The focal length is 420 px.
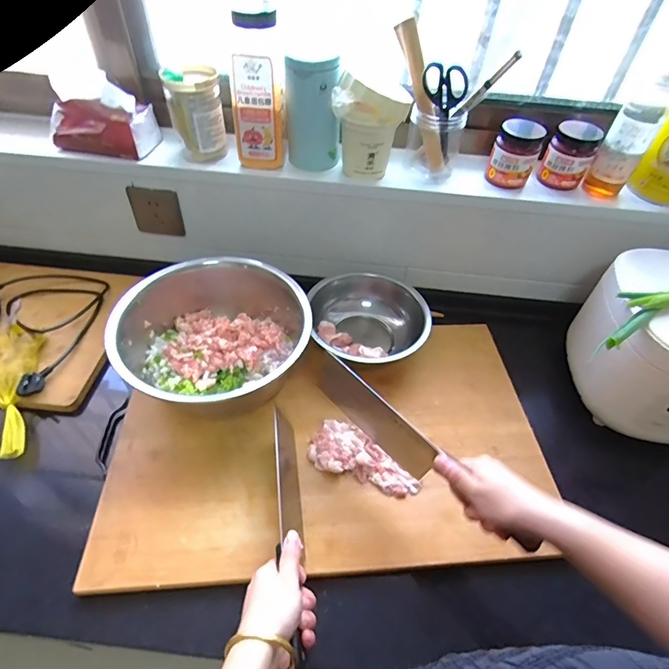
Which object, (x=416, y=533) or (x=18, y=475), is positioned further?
(x=18, y=475)

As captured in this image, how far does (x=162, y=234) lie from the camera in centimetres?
77.1

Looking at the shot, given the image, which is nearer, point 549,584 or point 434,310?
point 549,584

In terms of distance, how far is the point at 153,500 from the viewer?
52.7 cm

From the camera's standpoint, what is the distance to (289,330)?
68.5 cm

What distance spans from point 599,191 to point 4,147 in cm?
98.1

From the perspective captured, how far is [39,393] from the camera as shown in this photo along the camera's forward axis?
0.616 metres

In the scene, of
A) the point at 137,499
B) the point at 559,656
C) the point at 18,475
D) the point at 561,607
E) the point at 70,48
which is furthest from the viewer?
the point at 70,48

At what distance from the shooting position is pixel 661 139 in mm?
591

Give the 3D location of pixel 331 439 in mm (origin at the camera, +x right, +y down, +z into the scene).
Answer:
(-4, 148, 586)

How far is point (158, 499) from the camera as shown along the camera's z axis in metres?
0.529

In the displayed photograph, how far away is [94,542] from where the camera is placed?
487 mm

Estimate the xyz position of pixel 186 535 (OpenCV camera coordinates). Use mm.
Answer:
(-179, 242, 503)

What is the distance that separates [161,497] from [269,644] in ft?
0.848

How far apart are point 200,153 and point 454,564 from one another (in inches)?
27.16

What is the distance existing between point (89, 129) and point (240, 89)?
0.851 ft

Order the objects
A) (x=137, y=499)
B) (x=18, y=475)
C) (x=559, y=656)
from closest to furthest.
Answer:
(x=559, y=656) → (x=137, y=499) → (x=18, y=475)

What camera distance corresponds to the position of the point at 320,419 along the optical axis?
619 mm

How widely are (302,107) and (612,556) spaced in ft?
2.121

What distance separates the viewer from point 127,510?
51.5 centimetres

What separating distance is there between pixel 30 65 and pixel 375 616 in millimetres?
936

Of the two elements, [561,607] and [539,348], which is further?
[539,348]

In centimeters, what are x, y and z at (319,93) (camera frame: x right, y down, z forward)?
(-2.2, -34.3, 59.3)
